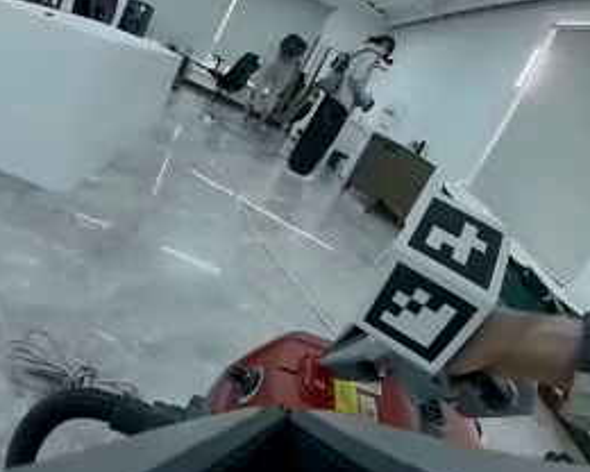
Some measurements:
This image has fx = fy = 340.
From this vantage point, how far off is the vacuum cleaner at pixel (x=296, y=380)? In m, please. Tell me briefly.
The distance between the lens and the vacuum cleaner at pixel (x=296, y=380) is 0.314 m.
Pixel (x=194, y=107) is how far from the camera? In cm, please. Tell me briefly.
The estimated depth of pixel (x=194, y=107) from the camera is 410.2 cm.
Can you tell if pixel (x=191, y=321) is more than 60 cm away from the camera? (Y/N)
Y
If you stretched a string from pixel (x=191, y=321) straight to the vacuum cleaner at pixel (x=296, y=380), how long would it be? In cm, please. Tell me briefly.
Between pixel (x=191, y=321) and the vacuum cleaner at pixel (x=296, y=380), the distance is 68.2 cm.
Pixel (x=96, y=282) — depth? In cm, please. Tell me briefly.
Seen from the camera, pixel (x=96, y=282) lies at a depth of 84.8 cm.
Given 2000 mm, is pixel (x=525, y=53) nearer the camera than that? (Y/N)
N
